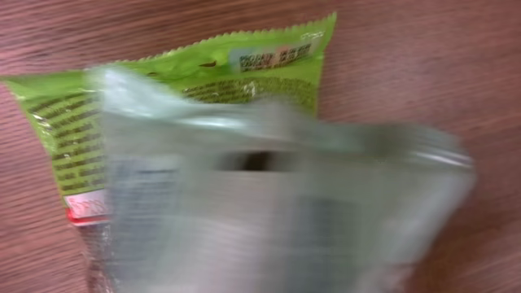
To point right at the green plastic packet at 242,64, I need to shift 0.01 m left and 0.05 m up.
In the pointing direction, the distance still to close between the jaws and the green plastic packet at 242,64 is 0.08 m.
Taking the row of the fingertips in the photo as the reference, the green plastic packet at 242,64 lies above it.
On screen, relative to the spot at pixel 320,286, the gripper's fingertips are higher.
